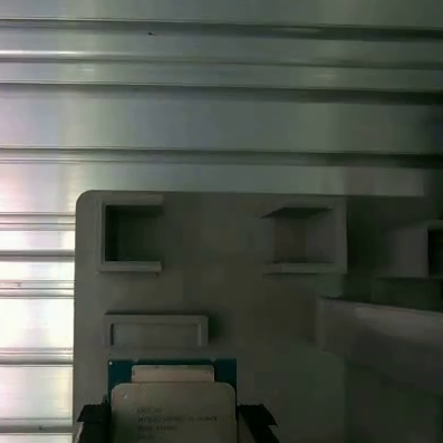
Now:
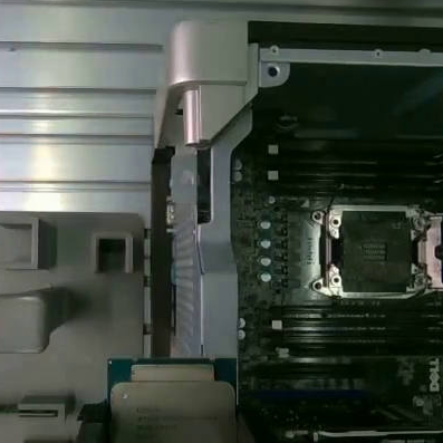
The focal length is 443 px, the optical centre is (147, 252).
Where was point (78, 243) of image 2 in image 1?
[355, 237]
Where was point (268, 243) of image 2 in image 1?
out of view
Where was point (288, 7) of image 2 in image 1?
out of view
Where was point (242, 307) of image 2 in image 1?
out of view
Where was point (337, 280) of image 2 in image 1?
out of view
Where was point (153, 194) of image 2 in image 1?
out of view
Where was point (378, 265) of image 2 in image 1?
out of view
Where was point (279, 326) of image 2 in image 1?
out of view
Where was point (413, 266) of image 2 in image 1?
out of view
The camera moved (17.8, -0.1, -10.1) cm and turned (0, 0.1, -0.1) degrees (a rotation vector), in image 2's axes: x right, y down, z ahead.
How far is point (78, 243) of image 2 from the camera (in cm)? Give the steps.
In image 1: (355, 237)
Lens distortion: small
Corrected for the turn = (355, 237) rotated by (0, -0.1, 0.1) degrees = (354, 237)
Parallax in x = 354 - 78 = 276 px
Pixels from centre = 354 - 147 = 207 px
Depth = (focal length * move right - pixels from centre * move ahead) / parallax = (443 * 17.8 - 207 * (-10.1)) / 276 = (7885.4 - (-2090.7)) / 276 = 9976.1 / 276 = 36.1 cm
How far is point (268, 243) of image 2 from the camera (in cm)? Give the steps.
In image 1: out of view, so can't triangulate
Depth: about 34.8 cm
